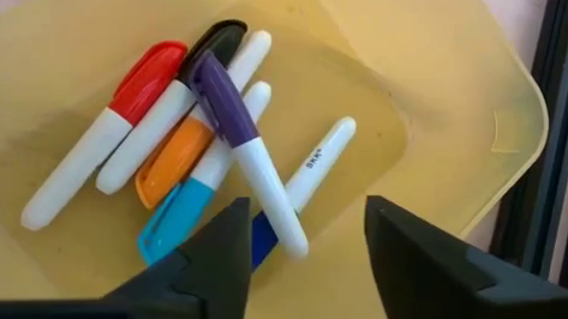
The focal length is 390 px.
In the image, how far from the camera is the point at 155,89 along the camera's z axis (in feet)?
0.50

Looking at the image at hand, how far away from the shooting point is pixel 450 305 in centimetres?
6.7

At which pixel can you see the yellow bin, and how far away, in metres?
(473,82), 0.217 metres

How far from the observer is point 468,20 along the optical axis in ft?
0.72

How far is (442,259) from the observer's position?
2.82 inches

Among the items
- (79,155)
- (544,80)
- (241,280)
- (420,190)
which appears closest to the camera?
(241,280)

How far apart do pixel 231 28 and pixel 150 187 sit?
2.90 inches

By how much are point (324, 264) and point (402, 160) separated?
0.07 metres

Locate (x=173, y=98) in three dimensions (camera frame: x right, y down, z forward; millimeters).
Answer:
(-43, -24, 152)

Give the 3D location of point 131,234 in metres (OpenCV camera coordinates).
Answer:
(-0.061, 0.030, 0.156)

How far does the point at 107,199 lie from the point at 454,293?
0.13 meters

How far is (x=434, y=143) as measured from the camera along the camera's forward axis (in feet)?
0.68

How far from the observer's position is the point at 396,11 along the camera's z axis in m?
0.20

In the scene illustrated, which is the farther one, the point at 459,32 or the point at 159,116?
the point at 459,32

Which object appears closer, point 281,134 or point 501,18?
point 281,134

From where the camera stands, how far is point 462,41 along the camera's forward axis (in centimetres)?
21.7

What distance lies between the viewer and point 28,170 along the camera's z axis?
14.6 cm

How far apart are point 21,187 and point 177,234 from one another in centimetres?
6.1
